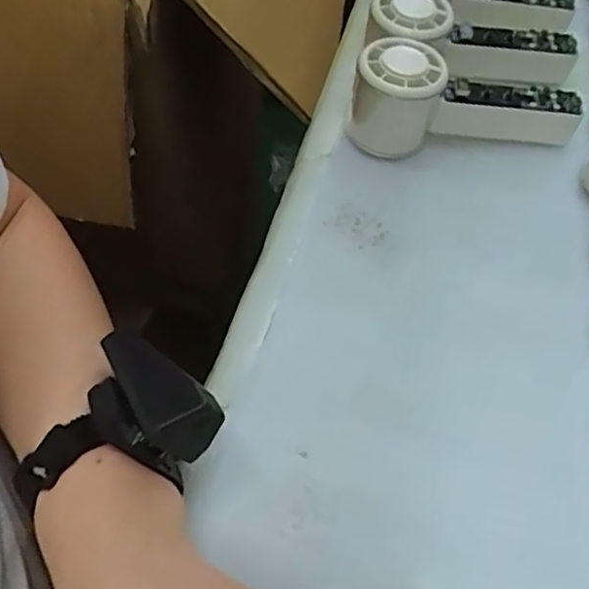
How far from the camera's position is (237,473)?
0.312 metres

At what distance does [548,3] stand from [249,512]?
0.409 meters

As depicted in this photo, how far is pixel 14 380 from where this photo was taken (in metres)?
0.307

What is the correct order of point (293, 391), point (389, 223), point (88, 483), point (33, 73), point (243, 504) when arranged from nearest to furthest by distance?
1. point (88, 483)
2. point (243, 504)
3. point (293, 391)
4. point (389, 223)
5. point (33, 73)

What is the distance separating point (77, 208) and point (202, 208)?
9.6cm

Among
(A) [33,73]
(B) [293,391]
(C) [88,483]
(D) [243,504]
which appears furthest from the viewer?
(A) [33,73]

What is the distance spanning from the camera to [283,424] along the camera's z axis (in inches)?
12.78

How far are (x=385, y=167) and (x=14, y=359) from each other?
252mm

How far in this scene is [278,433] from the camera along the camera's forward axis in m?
0.322

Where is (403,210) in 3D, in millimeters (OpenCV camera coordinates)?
(68, -53, 393)

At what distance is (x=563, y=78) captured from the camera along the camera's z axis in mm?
463

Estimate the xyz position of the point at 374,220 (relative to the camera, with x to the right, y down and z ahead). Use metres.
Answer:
(0.050, -0.046, 0.393)

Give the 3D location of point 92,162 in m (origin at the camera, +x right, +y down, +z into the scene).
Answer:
(-0.148, -0.097, 0.457)

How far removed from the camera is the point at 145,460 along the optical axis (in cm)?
27.5

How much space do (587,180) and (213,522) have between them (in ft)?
0.994

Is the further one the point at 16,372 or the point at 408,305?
the point at 408,305

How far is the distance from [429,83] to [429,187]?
6.3 centimetres

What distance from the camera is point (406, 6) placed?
40.8 cm

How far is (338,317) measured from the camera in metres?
0.362

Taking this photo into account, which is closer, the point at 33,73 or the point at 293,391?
the point at 293,391

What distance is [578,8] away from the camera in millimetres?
454

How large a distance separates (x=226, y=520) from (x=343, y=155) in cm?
24.6
